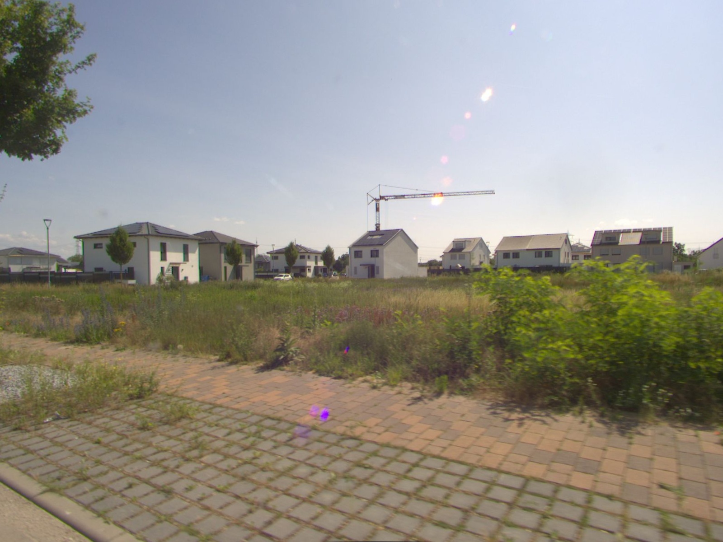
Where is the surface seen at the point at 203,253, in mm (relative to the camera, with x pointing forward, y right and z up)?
(70168, -24643, 2608)

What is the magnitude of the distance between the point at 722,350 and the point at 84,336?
11.2 m

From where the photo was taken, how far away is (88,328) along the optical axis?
10.1m

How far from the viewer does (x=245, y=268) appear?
2982 inches

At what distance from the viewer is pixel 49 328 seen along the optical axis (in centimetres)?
1103

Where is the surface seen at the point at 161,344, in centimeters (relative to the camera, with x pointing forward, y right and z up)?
(872, -388, -138)

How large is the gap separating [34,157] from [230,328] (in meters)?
3.90

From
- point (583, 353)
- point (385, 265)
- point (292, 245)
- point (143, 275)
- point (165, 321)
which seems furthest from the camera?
point (385, 265)

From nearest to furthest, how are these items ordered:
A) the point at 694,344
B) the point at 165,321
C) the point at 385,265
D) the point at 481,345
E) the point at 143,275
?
the point at 694,344
the point at 481,345
the point at 165,321
the point at 143,275
the point at 385,265

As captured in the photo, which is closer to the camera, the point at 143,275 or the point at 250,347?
the point at 250,347

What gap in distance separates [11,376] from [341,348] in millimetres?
4515

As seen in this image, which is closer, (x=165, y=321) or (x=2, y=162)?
(x=2, y=162)

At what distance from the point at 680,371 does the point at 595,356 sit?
1.06 metres

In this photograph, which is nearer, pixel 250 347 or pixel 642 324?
pixel 642 324

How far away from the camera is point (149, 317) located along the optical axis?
995cm

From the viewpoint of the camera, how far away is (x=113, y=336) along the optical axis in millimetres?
9875

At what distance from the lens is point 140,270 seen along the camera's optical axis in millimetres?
55857

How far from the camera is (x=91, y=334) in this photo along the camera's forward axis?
971 cm

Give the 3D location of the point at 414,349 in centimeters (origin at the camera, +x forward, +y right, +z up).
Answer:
(616, 74, -106)

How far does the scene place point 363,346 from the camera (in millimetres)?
6723

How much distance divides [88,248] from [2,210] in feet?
197

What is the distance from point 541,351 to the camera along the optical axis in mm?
5511

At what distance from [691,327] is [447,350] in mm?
2745
